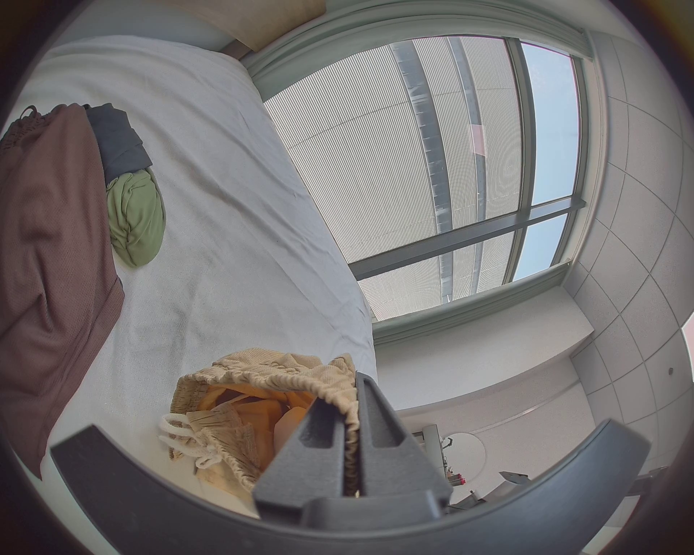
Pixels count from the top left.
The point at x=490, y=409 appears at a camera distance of 1.7m.
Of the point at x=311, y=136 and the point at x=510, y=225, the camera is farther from the point at x=510, y=225.
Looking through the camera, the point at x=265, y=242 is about 0.5m away.
